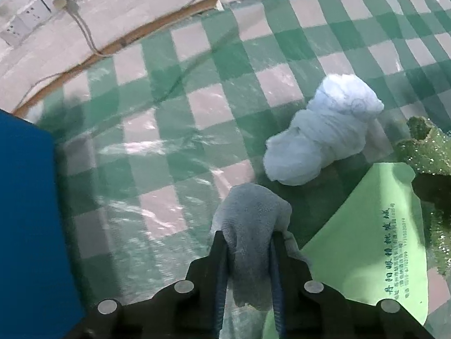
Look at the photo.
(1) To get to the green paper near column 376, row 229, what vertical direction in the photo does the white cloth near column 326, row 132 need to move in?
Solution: down
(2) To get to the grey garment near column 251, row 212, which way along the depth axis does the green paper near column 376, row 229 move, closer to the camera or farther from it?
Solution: closer
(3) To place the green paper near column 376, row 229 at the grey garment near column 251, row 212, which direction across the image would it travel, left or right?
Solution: left
